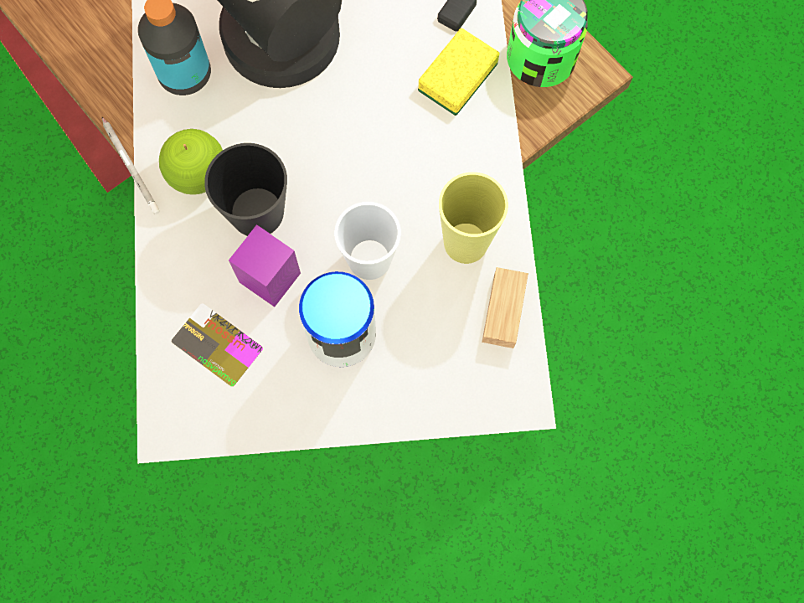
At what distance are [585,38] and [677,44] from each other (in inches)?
45.61

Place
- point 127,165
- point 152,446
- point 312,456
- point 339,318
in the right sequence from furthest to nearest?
point 312,456, point 127,165, point 152,446, point 339,318

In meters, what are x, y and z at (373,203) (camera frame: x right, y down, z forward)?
(-0.029, -0.101, 1.059)

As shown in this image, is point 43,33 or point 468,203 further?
point 43,33

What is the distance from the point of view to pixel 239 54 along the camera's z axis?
116.3 centimetres

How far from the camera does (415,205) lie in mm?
1150

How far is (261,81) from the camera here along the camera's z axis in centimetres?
117.7

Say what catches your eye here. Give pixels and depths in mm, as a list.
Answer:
- bottle [174,47]: 1095 mm
- cup [368,239]: 1131 mm

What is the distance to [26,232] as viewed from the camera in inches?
84.12

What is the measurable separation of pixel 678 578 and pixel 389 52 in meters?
1.231

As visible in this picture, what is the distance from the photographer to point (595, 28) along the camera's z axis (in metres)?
2.282

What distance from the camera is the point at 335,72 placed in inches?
47.12

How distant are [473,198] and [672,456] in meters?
1.113

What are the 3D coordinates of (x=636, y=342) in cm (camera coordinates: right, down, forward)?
(47.4, 8.4, 207.8)

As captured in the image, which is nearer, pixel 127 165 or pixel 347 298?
pixel 347 298

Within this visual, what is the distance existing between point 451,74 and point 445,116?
4.8 cm

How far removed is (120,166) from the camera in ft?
6.933

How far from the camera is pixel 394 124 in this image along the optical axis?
3.867 feet
